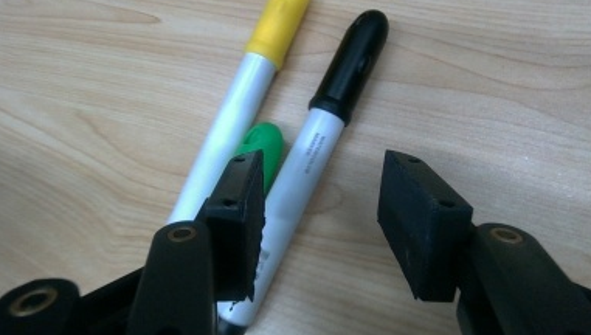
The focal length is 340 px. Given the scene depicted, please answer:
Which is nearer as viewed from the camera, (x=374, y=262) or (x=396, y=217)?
(x=396, y=217)

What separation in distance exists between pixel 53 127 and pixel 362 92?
0.154 m

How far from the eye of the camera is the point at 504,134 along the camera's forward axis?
12.3 cm

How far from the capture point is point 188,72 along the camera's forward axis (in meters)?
0.158

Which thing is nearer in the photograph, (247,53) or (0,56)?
(247,53)

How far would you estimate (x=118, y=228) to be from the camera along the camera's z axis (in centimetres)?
14.7

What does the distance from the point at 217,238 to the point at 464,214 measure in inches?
2.05

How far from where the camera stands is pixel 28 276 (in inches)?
5.96

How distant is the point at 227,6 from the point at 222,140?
0.243ft

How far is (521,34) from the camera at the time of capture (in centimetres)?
13.0

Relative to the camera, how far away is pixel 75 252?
14.9 centimetres

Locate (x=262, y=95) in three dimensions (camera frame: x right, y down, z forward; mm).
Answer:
(-13, -30, 138)

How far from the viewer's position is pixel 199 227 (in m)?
0.071

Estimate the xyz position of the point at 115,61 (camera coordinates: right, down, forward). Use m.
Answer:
(-0.092, -0.054, 0.169)

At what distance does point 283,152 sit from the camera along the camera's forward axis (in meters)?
0.138

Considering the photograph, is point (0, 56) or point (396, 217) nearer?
point (396, 217)

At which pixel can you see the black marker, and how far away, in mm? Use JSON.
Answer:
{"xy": [326, 126], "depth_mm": 123}

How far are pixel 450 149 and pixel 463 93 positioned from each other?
0.90 inches
